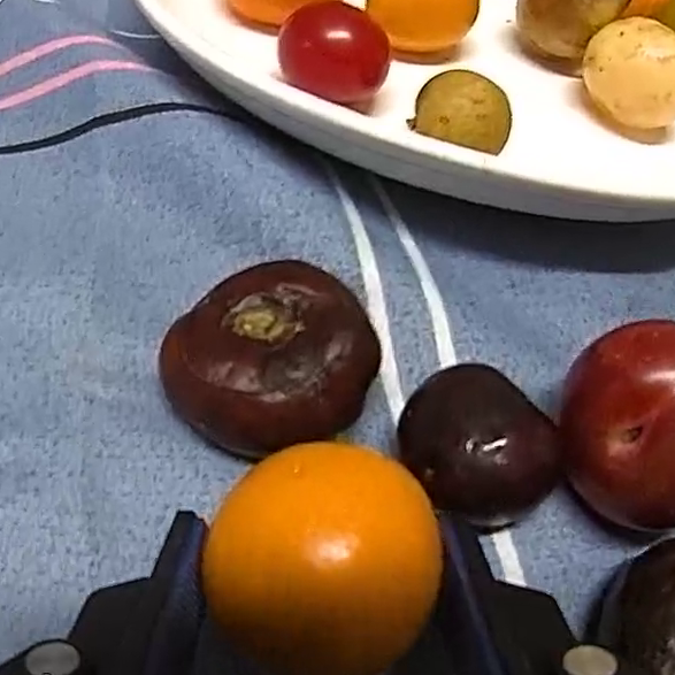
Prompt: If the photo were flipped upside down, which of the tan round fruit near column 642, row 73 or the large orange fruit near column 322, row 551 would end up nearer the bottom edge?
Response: the tan round fruit

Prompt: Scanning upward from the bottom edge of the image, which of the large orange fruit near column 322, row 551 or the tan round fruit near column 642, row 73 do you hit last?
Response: the tan round fruit

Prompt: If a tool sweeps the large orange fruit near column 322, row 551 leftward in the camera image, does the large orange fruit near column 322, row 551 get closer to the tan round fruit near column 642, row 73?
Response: no

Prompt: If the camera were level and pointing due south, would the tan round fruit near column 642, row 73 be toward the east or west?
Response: west

